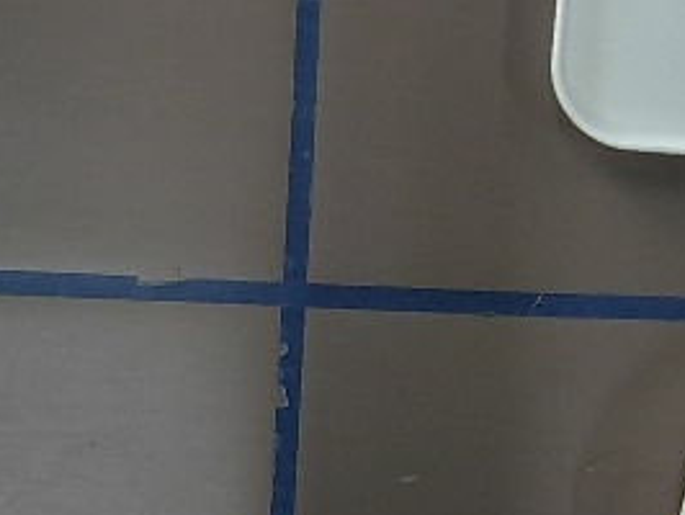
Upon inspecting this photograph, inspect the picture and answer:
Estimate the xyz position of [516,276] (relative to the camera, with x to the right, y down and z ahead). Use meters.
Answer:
(0.071, 0.008, 0.494)

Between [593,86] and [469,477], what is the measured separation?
168 millimetres

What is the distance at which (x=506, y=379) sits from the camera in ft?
1.626

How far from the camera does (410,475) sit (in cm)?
49.4

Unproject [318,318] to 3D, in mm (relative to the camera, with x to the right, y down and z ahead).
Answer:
(-10, 25, 488)

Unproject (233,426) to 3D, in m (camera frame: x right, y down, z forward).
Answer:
(-0.045, 0.069, 0.487)

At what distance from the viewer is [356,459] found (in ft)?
1.613

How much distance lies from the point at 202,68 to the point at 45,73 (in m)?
0.063

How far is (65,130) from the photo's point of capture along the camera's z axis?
47.8 centimetres

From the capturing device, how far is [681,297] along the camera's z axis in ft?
1.642

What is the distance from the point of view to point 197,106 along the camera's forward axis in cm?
48.2

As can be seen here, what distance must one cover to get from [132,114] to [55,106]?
0.102 feet

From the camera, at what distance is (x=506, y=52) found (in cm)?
49.1

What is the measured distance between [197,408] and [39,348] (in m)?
0.068

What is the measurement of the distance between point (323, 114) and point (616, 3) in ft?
0.422

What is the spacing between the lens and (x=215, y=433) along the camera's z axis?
1.597 ft

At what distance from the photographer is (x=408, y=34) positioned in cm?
48.7

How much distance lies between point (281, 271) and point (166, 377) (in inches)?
2.51
